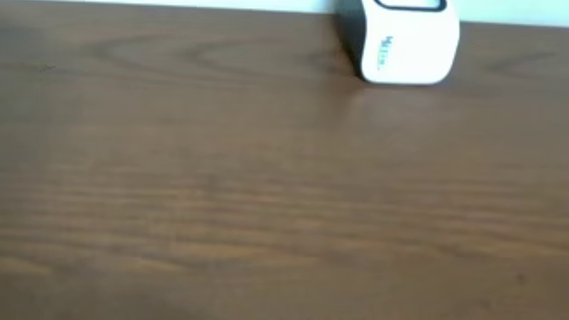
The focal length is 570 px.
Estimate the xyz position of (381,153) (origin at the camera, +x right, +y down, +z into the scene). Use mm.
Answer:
(75, -4, 447)

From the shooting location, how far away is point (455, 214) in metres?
0.405

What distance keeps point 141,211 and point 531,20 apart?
53.0 centimetres

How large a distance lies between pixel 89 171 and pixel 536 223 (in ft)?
1.040

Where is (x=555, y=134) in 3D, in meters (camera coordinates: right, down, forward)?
(0.237, -0.022, 0.506)

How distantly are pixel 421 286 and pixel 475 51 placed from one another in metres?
0.346

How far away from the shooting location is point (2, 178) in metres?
0.362

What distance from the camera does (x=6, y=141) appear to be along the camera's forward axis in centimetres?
38.9

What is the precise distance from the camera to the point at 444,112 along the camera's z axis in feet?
1.669

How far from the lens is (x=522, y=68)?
0.595 metres

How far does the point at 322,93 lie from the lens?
19.74 inches

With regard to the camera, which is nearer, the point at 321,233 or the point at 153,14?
the point at 321,233

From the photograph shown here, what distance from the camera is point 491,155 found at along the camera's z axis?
1.533 ft

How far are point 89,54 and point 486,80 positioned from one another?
37.5 cm

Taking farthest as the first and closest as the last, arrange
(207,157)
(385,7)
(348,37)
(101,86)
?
(348,37), (385,7), (101,86), (207,157)

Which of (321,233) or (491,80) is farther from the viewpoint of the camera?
(491,80)

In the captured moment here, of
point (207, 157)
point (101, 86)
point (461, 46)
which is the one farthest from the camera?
point (461, 46)

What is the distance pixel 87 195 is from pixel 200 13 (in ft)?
0.941

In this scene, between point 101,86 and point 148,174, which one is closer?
point 148,174

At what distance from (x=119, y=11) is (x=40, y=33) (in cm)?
8.6

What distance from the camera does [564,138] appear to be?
50.6 centimetres

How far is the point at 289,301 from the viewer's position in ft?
1.064

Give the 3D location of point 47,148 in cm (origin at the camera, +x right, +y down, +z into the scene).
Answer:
(-16.7, -0.8, 39.0)
